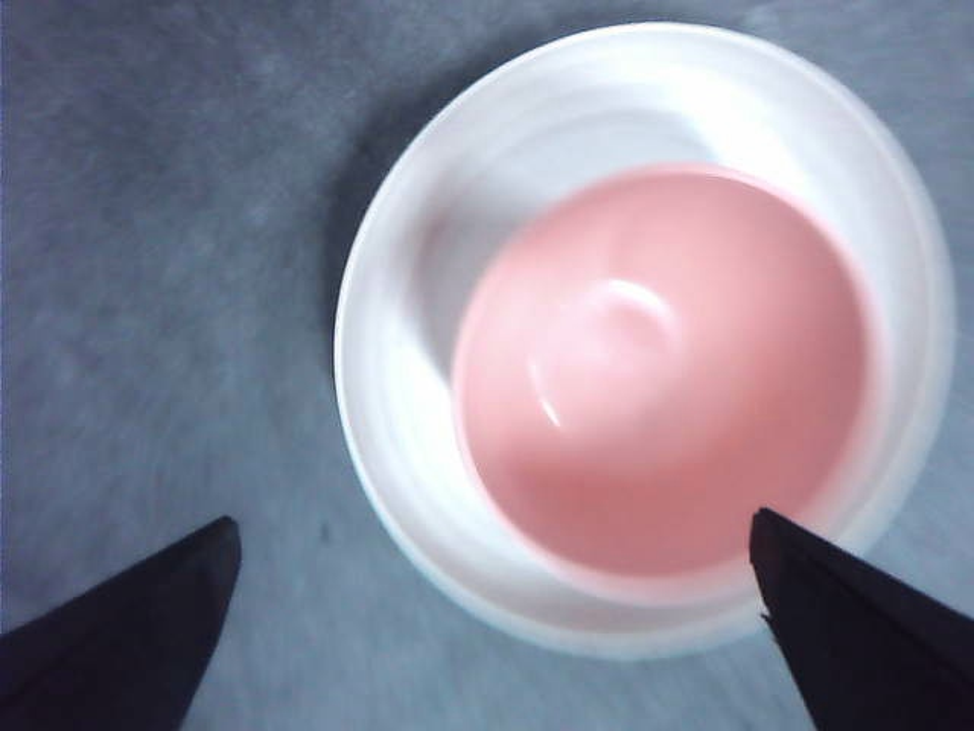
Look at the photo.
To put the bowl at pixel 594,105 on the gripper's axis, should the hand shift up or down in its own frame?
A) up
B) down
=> A)
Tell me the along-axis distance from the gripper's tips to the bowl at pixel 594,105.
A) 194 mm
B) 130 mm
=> B)
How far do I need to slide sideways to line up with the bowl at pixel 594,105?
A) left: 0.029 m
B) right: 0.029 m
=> B)
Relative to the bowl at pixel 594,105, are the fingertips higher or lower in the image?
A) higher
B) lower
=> B)
